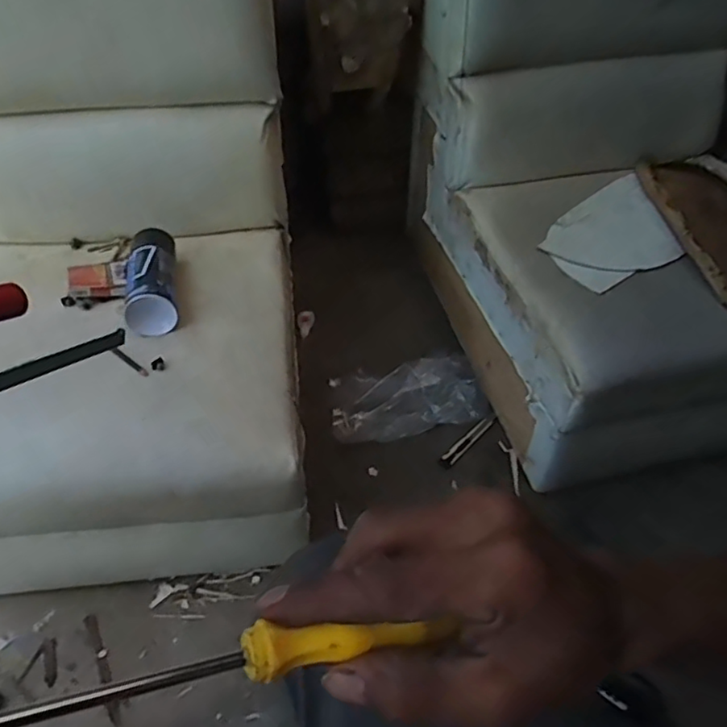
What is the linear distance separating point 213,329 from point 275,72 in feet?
1.26

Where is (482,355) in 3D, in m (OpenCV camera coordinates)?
(0.210, -0.014, 1.073)

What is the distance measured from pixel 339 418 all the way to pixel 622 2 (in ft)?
2.71

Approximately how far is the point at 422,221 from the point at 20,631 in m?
0.97

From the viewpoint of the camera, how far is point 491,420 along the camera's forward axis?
1.06 m

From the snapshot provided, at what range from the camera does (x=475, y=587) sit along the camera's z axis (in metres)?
0.21

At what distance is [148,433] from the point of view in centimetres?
72.3

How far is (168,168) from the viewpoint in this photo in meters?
0.89

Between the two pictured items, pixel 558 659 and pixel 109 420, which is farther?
pixel 109 420

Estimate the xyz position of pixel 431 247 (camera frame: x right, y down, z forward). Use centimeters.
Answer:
(13.6, -23.1, 121.5)

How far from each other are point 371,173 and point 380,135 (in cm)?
7.4

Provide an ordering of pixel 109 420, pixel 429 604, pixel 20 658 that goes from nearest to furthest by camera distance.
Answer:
pixel 429 604 → pixel 109 420 → pixel 20 658

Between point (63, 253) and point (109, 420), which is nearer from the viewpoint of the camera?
point (109, 420)

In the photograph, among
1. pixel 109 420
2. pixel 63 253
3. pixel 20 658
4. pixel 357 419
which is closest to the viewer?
pixel 109 420

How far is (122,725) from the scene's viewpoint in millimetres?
757

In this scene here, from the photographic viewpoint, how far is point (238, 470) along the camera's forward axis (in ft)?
2.34

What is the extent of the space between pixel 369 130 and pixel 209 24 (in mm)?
398

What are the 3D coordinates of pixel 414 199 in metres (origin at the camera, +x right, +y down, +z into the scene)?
(0.105, -0.336, 1.242)

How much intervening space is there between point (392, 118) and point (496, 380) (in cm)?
53.5

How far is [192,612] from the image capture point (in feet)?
2.78

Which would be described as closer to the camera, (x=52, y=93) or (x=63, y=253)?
(x=52, y=93)

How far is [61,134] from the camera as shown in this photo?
0.86 metres

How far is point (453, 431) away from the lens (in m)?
1.04
